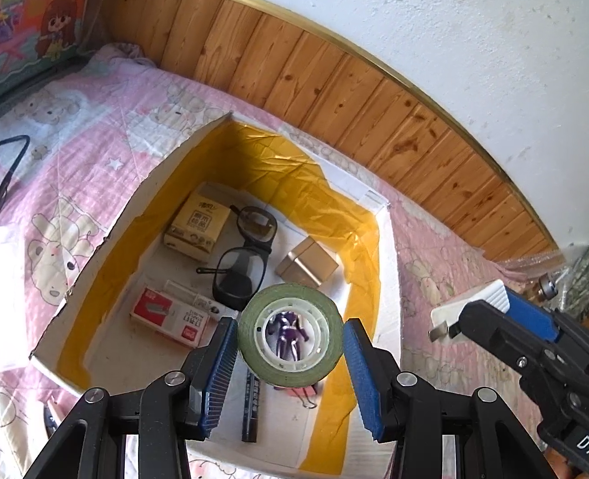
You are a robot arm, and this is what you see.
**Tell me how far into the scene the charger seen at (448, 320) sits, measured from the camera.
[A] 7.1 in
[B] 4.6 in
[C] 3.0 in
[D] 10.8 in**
B

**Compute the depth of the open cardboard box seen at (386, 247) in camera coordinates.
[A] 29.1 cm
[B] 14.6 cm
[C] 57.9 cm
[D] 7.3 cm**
A

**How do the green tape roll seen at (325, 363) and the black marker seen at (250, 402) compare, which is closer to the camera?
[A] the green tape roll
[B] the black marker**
A

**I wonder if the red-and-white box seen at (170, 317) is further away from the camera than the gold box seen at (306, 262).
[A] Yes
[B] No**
B

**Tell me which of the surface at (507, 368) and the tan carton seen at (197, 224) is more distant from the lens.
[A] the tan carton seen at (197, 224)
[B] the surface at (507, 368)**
B

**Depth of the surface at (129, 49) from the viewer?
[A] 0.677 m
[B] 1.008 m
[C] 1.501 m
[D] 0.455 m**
D

